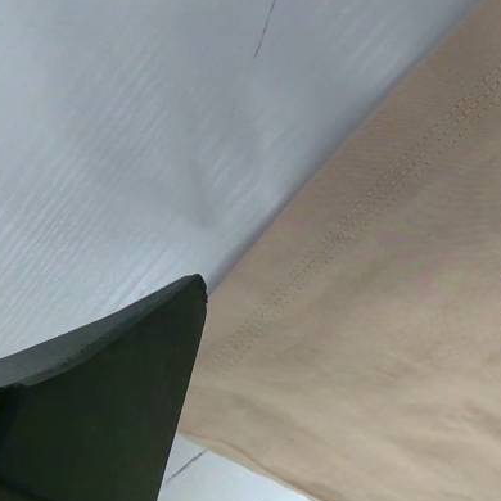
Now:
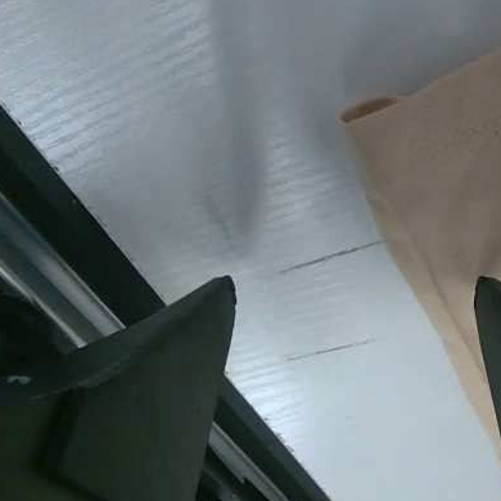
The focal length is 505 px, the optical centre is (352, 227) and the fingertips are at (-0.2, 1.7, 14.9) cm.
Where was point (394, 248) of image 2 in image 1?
[216, 450]
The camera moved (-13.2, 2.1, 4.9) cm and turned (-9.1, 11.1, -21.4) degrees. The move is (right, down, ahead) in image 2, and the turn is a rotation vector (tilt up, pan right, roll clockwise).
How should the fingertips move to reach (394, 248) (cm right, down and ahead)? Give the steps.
Same point in image 1: (216, 450)
Lens distortion: small
With the camera's turn undone = (216, 450) rotated by (9.1, -11.1, 21.4) degrees = (53, 292)
Parallax in x = 53 - 394 = -341 px
Pixels from centre = 53 - 352 = -299 px
Depth = (focal length * move right - pixels from centre * move ahead) / parallax = (505 * (-13.2) - (-299) * 4.9) / (-341) = (-6666 - (-1465.1)) / (-341) = -5200.9 / (-341) = 15.3 cm
Right of the camera = (x - centre x) * depth / focal length = (394 - 352) * 15.3 / 505 = 1.3 cm
Down from the camera = (y - centre y) * depth / focal length = (248 - 227) * 15.3 / 505 = 0.6 cm
From the fingertips = (right, down, depth) - fingertips = (1.3, 0.6, 15.3) - (-0.2, 1.7, 14.9) = (1.5, -1.1, 0.4) cm
Would the fingertips close on that exact spot? maybe
